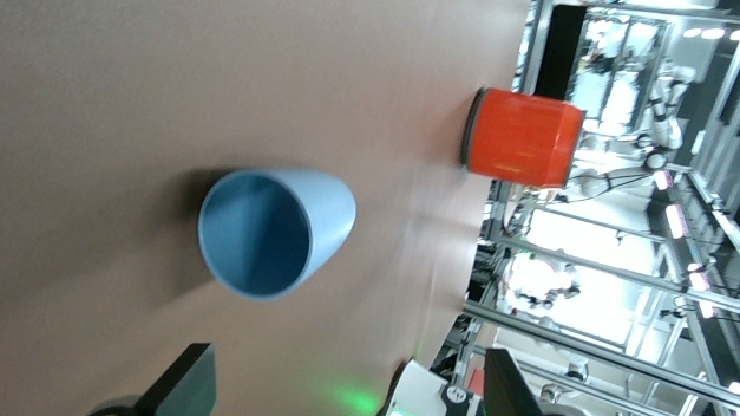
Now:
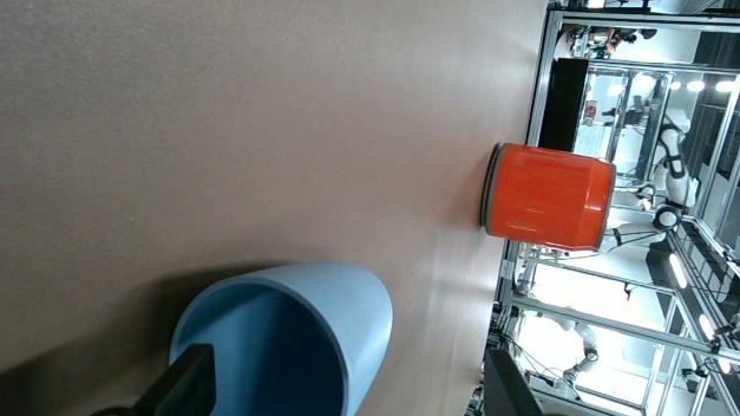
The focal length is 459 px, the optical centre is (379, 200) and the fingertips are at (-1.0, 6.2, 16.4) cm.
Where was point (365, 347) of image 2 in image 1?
[328, 231]
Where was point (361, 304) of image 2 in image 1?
[331, 203]
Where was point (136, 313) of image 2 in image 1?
[158, 196]
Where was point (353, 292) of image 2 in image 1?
[327, 193]
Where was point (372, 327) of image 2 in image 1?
[336, 220]
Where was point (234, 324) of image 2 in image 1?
[243, 203]
